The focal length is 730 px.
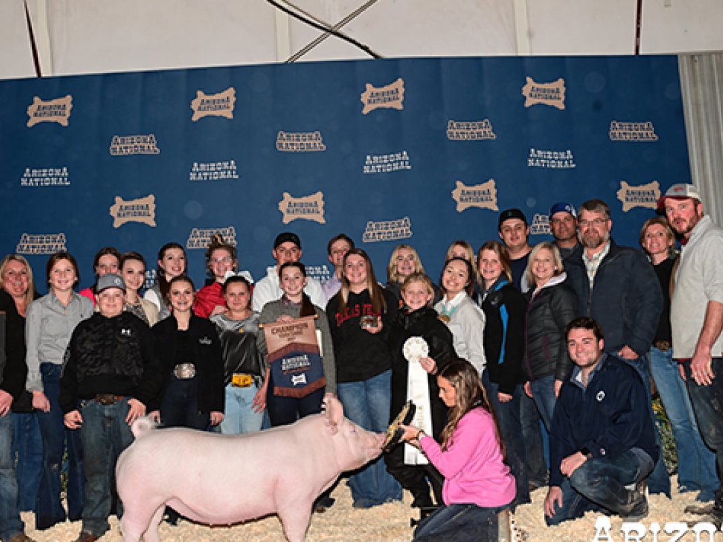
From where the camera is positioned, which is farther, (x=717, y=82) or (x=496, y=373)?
(x=717, y=82)

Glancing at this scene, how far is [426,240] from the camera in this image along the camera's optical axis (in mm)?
6782

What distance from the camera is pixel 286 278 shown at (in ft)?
16.0

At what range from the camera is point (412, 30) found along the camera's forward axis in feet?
25.1

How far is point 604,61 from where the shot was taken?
7106mm

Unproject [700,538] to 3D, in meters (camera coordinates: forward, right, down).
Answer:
(3.93, 1.79, 1.42)

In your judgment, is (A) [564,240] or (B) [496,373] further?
(A) [564,240]

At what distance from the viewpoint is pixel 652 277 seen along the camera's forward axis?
469 cm

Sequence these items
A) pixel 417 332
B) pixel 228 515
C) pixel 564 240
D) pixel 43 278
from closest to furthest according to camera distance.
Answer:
pixel 228 515, pixel 417 332, pixel 564 240, pixel 43 278

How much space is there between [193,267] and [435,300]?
8.33 ft

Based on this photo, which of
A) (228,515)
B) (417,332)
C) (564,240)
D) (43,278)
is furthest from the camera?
(43,278)

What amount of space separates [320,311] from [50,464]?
1981mm

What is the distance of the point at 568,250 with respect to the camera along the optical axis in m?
5.62

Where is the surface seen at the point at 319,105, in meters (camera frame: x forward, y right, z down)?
(6.93, -0.40, -1.58)

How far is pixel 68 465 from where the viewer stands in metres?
4.93

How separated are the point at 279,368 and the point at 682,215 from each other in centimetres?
268

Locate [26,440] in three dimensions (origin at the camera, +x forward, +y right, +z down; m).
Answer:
(4.71, -2.21, 1.12)

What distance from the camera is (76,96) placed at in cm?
685

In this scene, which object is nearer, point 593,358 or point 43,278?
point 593,358

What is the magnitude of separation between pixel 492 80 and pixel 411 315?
10.8ft

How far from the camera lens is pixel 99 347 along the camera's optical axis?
4.27 metres

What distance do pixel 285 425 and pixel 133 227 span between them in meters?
3.21

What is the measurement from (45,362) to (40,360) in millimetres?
29
